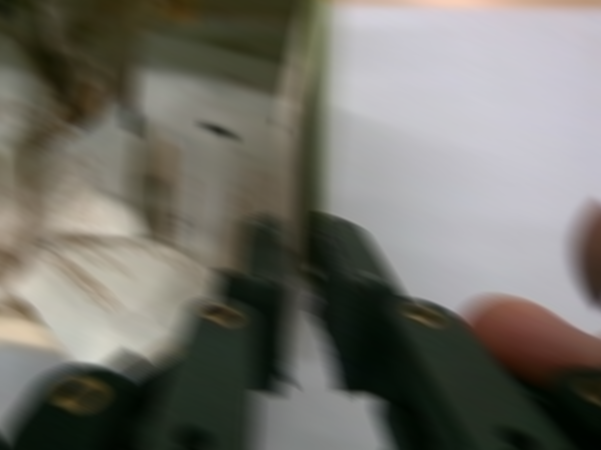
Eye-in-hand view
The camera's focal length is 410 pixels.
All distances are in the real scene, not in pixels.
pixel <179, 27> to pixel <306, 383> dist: 0.136 m
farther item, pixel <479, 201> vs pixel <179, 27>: Pixel <479, 201>
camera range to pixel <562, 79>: 0.251 m
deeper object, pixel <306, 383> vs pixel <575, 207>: Pixel <575, 207>
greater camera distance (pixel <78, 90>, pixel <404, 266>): Pixel <404, 266>
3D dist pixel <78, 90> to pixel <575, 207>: 0.220 m
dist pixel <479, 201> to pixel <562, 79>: 0.112 m
